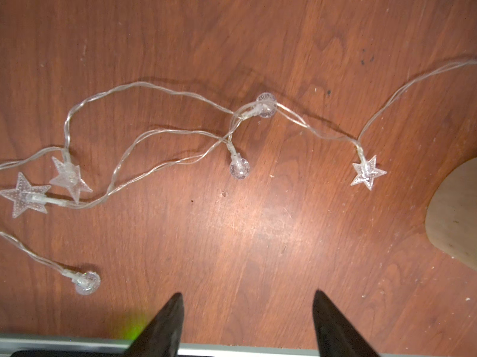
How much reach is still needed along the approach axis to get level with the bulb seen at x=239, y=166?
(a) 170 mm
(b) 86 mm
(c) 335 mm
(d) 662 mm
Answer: (b)
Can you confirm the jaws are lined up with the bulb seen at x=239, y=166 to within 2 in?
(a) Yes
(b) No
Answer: (a)
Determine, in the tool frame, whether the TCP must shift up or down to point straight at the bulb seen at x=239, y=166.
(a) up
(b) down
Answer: (a)
